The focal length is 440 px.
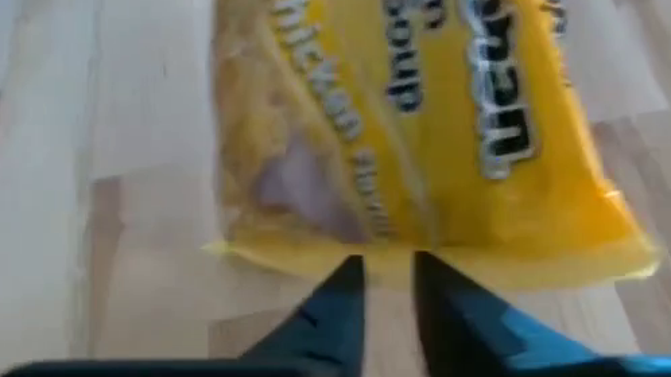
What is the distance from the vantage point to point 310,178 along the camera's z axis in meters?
0.116

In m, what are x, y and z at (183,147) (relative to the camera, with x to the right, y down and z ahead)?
(-0.060, -0.016, 0.176)

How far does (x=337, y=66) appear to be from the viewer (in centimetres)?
10.9

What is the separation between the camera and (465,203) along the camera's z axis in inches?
3.87

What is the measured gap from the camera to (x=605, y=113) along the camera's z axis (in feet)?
0.512

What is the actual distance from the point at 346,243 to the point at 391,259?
0.041ft

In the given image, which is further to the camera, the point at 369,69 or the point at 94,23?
the point at 94,23

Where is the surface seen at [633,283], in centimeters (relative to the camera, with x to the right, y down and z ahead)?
(9.4, 3.0, 13.2)

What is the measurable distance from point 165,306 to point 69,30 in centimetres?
14.6

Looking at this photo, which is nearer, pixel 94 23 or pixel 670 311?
pixel 670 311

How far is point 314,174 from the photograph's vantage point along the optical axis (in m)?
0.116

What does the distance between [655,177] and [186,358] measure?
0.562ft

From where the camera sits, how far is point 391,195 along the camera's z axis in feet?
0.353

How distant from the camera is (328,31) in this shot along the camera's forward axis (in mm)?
109

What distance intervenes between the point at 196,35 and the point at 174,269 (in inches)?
4.17

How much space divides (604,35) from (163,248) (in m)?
0.188

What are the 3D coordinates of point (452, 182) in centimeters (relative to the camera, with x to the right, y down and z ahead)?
(2.7, -0.1, 9.9)

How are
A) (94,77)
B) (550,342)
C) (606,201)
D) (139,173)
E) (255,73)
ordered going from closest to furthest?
(550,342) → (606,201) → (255,73) → (139,173) → (94,77)

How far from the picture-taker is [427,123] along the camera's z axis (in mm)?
100

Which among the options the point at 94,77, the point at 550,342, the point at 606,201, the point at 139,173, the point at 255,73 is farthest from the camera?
the point at 94,77

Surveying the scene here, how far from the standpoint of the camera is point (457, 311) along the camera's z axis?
73mm

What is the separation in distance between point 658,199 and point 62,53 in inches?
9.89

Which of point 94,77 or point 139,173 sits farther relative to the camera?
point 94,77
